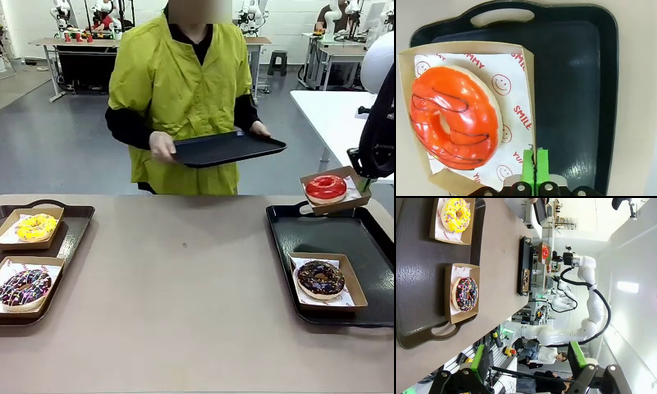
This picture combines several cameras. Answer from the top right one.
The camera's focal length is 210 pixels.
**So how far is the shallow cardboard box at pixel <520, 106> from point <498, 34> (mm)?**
Approximately 156 mm.

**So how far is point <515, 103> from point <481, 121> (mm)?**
Approximately 28 mm.

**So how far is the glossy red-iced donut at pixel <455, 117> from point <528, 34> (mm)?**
Approximately 169 mm.

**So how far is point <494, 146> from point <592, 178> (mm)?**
Approximately 250 mm.

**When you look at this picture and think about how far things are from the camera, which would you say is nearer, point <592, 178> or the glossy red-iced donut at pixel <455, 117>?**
The glossy red-iced donut at pixel <455, 117>.

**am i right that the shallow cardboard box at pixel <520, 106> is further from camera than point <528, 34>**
No.

